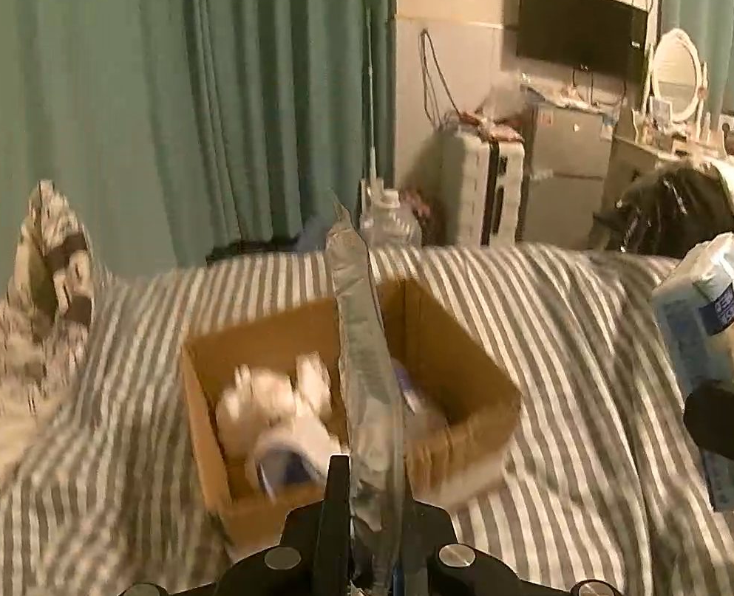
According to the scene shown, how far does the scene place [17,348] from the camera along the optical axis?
42.8 cm

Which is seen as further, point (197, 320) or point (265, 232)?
point (265, 232)

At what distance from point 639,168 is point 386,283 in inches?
79.07

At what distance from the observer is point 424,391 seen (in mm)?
432

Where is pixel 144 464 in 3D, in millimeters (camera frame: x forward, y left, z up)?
(367, 208, -150)

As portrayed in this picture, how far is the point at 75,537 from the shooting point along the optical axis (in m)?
0.279

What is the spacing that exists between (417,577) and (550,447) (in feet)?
1.185

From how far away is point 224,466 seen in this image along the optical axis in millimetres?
350

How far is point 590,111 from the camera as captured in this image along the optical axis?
5.538 feet

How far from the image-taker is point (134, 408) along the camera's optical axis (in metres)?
0.419

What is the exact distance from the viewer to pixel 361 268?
90 mm

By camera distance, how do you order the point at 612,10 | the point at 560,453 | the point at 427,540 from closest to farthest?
the point at 427,540 → the point at 560,453 → the point at 612,10

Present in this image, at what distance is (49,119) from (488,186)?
61.53 inches

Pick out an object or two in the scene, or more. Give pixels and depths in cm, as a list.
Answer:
- box (454, 388): 37.8 cm
- curtain (159, 56): 142.8 cm
- bed (602, 499): 32.2 cm

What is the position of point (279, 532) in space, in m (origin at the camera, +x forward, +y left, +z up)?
(0.244, 0.053, -0.140)

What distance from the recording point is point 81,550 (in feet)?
0.894

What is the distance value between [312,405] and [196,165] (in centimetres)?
189.1
